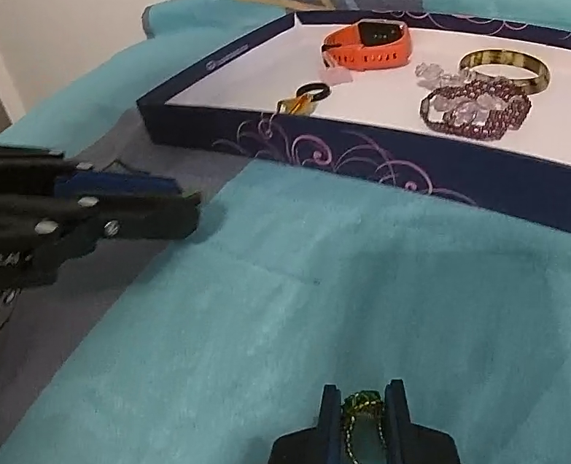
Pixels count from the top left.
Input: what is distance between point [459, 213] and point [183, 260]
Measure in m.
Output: roughly 0.122 m
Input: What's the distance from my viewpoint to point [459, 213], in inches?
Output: roughly 7.0 in
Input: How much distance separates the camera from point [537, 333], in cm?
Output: roughly 12.6 cm
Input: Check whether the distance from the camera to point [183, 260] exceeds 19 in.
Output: no
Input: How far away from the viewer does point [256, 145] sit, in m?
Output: roughly 0.237 m
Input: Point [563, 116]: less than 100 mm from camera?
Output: no
